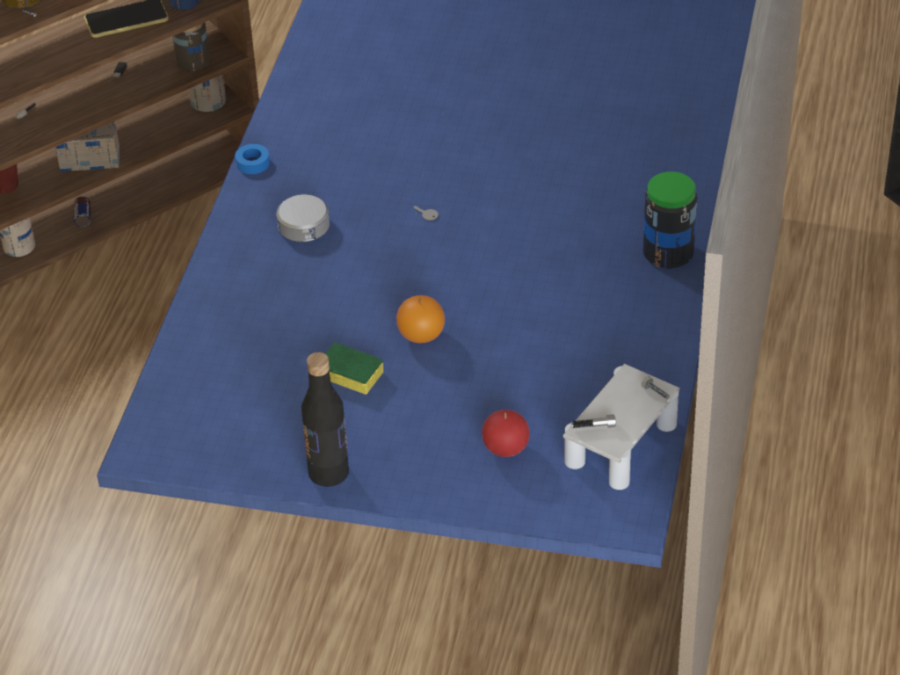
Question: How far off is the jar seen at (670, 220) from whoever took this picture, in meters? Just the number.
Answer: 3.56

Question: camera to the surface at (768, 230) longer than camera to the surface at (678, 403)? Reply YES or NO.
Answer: YES.

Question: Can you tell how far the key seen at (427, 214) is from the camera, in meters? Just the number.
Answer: 3.75

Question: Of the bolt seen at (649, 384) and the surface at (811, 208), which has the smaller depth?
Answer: bolt seen at (649, 384)

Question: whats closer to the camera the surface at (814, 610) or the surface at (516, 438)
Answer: surface at (516, 438)

